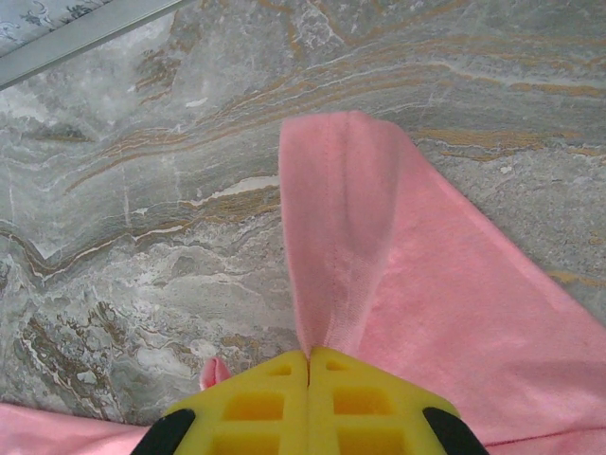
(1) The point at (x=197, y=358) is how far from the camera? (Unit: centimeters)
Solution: 20.2 cm.
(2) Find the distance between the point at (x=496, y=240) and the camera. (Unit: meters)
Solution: Roughly 0.148 m from the viewpoint.
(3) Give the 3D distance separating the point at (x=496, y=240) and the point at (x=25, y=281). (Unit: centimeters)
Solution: Best guess: 29.3 cm.
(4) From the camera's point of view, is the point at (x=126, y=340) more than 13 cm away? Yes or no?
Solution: yes
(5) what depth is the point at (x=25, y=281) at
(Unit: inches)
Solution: It's 10.0 in away.
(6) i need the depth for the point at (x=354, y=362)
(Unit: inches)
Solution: It's about 3.3 in away.
